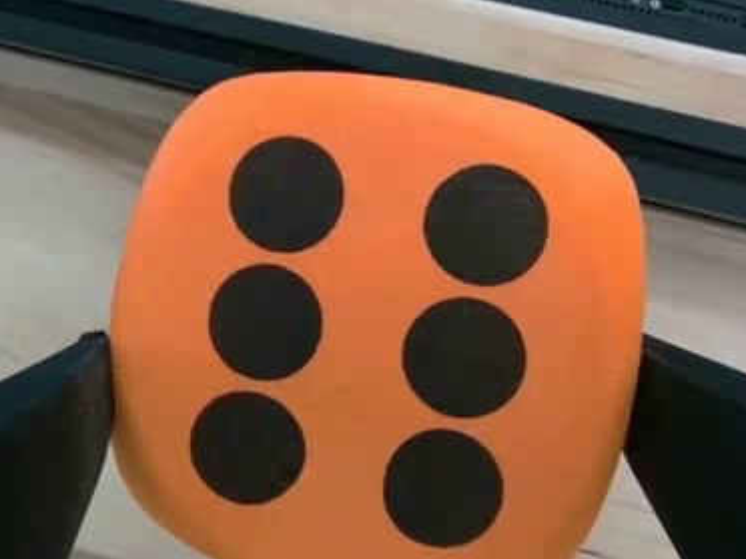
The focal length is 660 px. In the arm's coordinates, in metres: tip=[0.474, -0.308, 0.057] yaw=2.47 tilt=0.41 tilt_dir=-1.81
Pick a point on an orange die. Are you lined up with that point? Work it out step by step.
Orange die: at (380, 295)
Going straight down, the gripper lands at: (375, 374)
Error right in the picture ≈ 0.002 m
Error up in the picture ≈ 0.013 m
Picture right, in the arm's axes = (cos(yaw), sin(yaw)) = (cos(2.47), sin(2.47)) = (-0.783, 0.622)
Picture up, in the arm's axes = (-sin(yaw), cos(yaw)) = (-0.622, -0.783)
Move = error right × picture right + error up × picture up = 0.002 × (-0.783, 0.622) + 0.013 × (-0.622, -0.783) = (-0.010, -0.009) m
Goal = tip + move = (0.474, -0.308) + (-0.010, -0.009) = (0.464, -0.317) m
Distance to move = √((-0.010)² + (-0.009)²) = 0.013 m
Lined up (within 0.02 m)? 0.013 < 0.02, so yes
